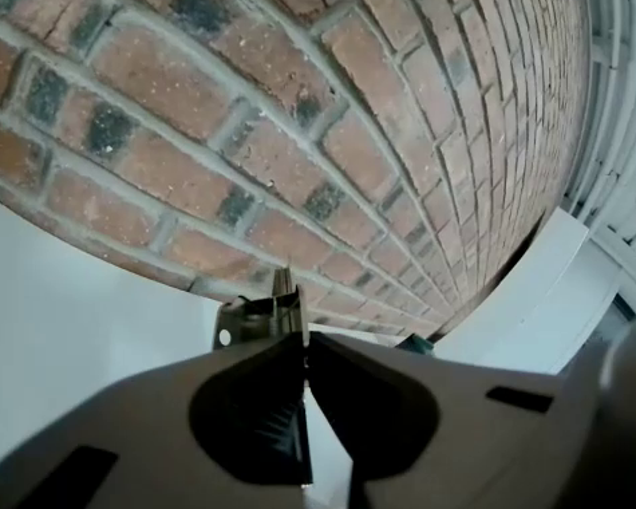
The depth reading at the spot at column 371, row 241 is 289 mm.
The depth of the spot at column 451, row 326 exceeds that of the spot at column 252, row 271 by 919 mm.
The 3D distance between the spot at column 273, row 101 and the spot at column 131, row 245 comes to 182 mm.
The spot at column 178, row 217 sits 153 mm from the camera.
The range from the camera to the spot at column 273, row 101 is 127 mm.
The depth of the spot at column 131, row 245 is 147 mm.
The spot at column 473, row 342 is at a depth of 1011 mm.
